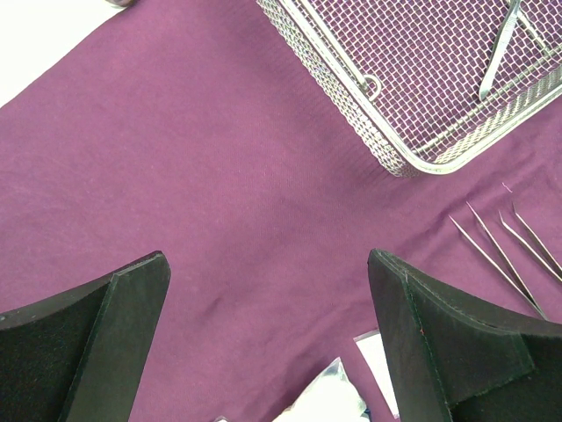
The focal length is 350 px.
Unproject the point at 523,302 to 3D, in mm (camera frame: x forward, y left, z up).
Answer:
(273, -192, -70)

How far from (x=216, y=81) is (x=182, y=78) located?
2.8cm

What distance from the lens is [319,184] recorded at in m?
0.276

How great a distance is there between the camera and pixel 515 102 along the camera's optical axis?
0.257 metres

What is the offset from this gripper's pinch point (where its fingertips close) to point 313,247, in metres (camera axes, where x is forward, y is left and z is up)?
(0.127, -0.030, -0.007)

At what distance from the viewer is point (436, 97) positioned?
0.898 feet

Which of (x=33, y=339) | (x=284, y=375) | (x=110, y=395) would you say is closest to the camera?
(x=33, y=339)

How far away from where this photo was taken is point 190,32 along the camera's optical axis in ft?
0.914

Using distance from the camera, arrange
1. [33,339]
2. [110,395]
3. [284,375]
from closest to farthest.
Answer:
[33,339] < [110,395] < [284,375]

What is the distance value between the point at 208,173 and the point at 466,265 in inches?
8.67

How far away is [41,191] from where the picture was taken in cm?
28.0

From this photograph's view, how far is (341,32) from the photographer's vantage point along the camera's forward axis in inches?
10.93

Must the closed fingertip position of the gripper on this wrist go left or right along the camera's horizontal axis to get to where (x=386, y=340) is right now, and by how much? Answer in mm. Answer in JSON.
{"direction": "right", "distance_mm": 45}

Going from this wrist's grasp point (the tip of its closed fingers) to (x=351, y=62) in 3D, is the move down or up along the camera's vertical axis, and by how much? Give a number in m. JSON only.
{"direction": "up", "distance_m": 0.112}

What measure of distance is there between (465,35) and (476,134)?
0.093 meters

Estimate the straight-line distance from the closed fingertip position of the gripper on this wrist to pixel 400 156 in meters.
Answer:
0.119

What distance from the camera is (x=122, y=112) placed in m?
0.279

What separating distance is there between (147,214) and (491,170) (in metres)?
0.279

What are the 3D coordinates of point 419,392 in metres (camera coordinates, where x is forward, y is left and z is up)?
(0.097, -0.038, -0.050)

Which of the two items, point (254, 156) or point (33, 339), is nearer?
point (33, 339)

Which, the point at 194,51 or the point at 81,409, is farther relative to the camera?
the point at 194,51

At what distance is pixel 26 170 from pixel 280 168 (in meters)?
0.209

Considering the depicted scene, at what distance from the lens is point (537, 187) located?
0.273 m

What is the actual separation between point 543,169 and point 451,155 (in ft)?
0.310

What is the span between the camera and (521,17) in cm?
27.4

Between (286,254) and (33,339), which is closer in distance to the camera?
(33,339)

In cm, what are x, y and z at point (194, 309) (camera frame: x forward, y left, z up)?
(27.8, 7.3, -7.5)
